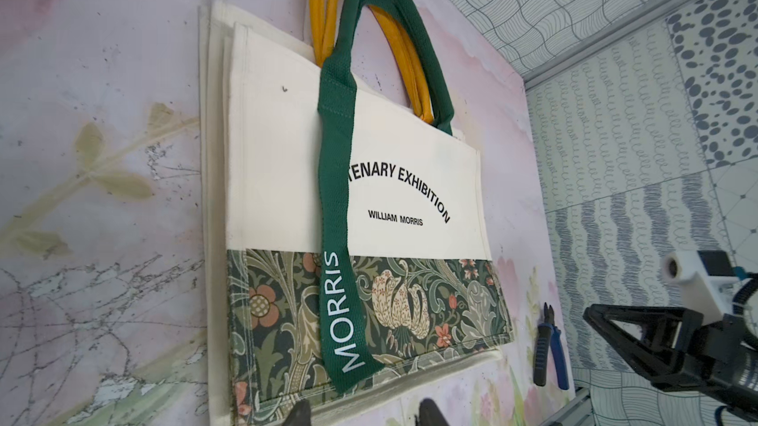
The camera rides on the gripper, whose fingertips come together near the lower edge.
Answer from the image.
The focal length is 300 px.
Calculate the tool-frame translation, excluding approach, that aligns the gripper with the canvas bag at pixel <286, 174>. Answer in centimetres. 5.9 cm left and 3.2 cm up.
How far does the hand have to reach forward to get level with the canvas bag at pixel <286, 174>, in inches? Around 6.4 in.
